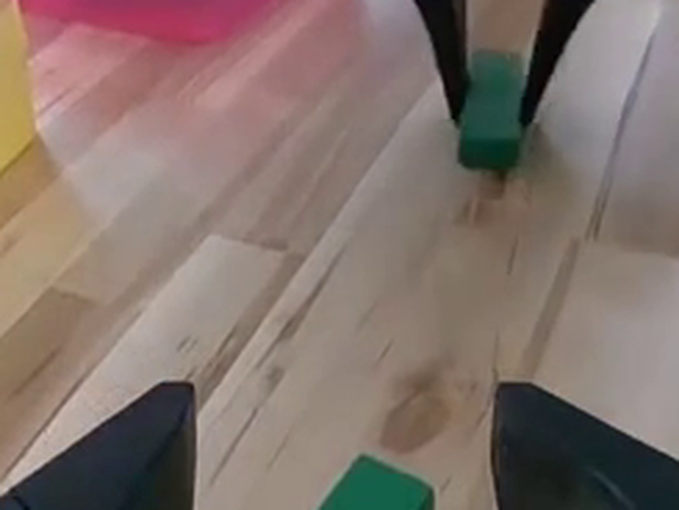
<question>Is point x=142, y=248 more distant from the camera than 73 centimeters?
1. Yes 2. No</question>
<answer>2</answer>
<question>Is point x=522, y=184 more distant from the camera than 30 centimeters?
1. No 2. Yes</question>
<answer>2</answer>
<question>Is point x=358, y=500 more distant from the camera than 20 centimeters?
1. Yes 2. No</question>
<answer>1</answer>
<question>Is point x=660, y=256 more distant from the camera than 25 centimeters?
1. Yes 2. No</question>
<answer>1</answer>
